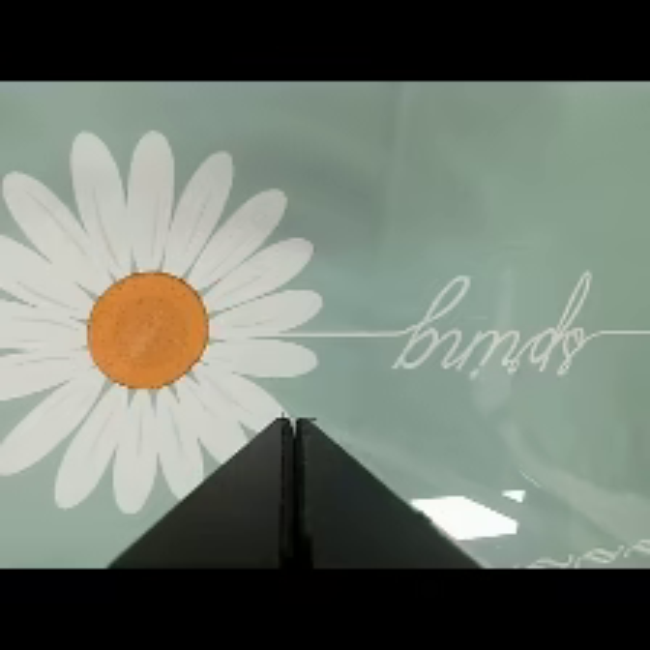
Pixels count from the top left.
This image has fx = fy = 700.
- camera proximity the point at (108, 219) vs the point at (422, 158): the point at (108, 219)
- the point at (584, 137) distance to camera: 27.8 cm
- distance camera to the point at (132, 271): 21.1 cm
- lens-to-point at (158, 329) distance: 21.8 cm
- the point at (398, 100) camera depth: 23.8 cm
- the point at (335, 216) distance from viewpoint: 23.7 cm
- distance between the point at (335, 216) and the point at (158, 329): 7.1 cm
